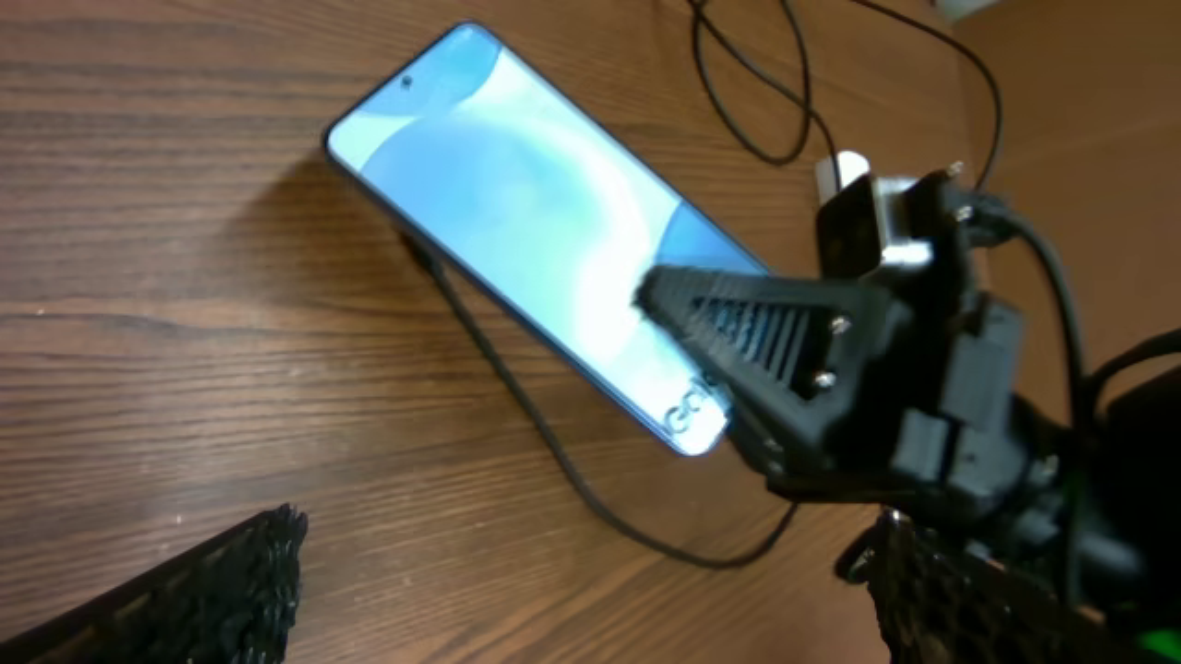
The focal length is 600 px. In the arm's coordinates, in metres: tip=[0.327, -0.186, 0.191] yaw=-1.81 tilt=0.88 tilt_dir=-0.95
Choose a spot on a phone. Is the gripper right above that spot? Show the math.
Phone: pixel (513, 187)
Where the gripper would land: (286, 473)
Error right in the picture ≈ 0.034 m
Error up in the picture ≈ 0.097 m
Picture right, in the arm's axes = (cos(yaw), sin(yaw)) = (cos(-1.81), sin(-1.81)) = (-0.237, -0.972)
Picture up, in the arm's axes = (-sin(yaw), cos(yaw)) = (0.972, -0.237)
Move = error right × picture right + error up × picture up = 0.034 × (-0.237, -0.972) + 0.097 × (0.972, -0.237) = (0.086, -0.056) m
New position = tip + move = (0.327, -0.186) + (0.086, -0.056) = (0.413, -0.242) m
Distance to move = √(0.086² + (-0.056)²) = 0.103 m
Lined up (within 0.02 m)? 0.103 ≥ 0.02, so no
